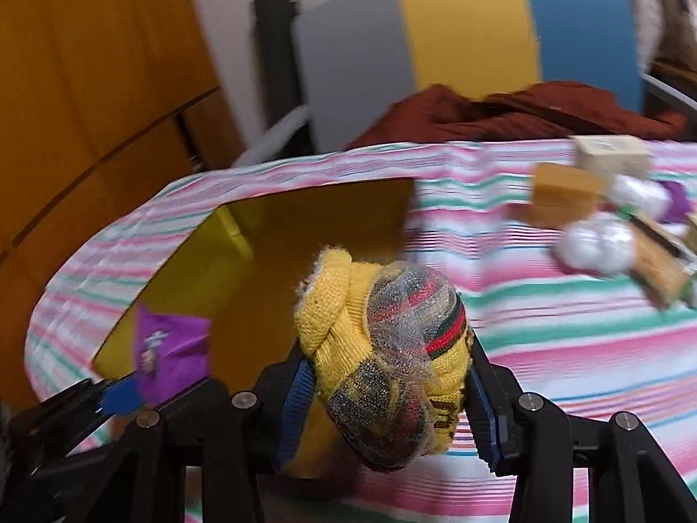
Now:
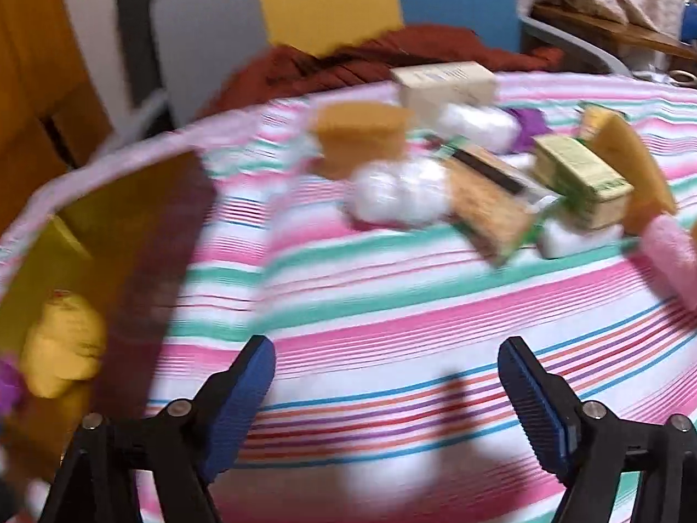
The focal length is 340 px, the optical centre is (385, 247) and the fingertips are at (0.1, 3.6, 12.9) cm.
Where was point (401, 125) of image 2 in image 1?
[595, 191]
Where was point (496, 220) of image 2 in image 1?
[663, 276]
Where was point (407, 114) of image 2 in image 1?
[597, 181]
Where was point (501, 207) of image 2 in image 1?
[667, 266]
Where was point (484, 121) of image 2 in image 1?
[645, 192]
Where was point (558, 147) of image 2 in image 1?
out of view
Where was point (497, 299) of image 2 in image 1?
[662, 335]
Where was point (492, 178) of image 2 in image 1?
[659, 243]
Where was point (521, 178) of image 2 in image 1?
[679, 245]
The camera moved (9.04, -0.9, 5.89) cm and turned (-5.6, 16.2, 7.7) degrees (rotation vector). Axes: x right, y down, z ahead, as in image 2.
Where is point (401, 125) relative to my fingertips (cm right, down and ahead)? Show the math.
Match in image 1: (595, 191)
Lens distortion: too large to triangulate
Estimated depth ≈ 23.1 cm
Right of the camera ≈ 1.1 cm
Down from the camera ≈ -8.7 cm
Offset = (right, down, depth) − fingertips = (1.1, -8.7, 23.1) − (0.1, 3.6, 12.9) = (1.0, -12.3, 10.2) cm
Between the fingers? no
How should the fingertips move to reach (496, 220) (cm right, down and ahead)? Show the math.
Match in image 1: (663, 276)
Lens distortion: too large to triangulate
Estimated depth ≈ 19.3 cm
Right of the camera ≈ 6.6 cm
Down from the camera ≈ -1.6 cm
Offset = (right, down, depth) − fingertips = (6.6, -1.6, 19.3) − (0.1, 3.6, 12.9) = (6.5, -5.2, 6.4) cm
Between the fingers? no
